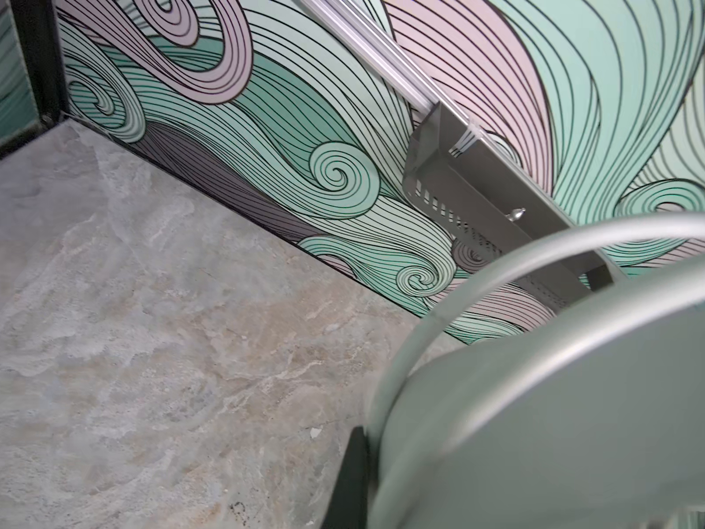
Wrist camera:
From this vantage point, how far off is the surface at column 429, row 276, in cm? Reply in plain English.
Along the camera's viewing axis, the surface at column 429, row 276 is 68.3 centimeters out.
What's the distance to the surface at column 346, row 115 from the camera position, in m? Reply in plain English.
The surface at column 346, row 115 lies at roughly 0.465 meters from the camera.
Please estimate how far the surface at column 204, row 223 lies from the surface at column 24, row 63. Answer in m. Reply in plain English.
The distance from the surface at column 204, row 223 to the surface at column 24, row 63 is 0.307 meters.
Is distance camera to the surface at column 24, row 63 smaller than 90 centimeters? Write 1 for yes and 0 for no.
1
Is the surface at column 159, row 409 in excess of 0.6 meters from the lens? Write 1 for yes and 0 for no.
0
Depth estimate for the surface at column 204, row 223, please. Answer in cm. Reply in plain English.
In this image, the depth of the surface at column 204, row 223 is roughly 56.9 centimeters.
